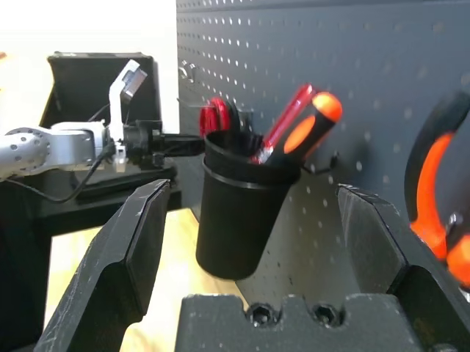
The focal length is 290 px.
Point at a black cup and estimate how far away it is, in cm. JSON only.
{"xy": [244, 193], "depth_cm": 21.6}
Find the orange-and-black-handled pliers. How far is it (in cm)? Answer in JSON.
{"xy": [439, 128], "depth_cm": 16.9}
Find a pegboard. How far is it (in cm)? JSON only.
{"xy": [389, 56], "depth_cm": 19.2}
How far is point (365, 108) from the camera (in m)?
0.214
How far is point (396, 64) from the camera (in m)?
0.188
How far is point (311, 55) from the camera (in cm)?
25.6
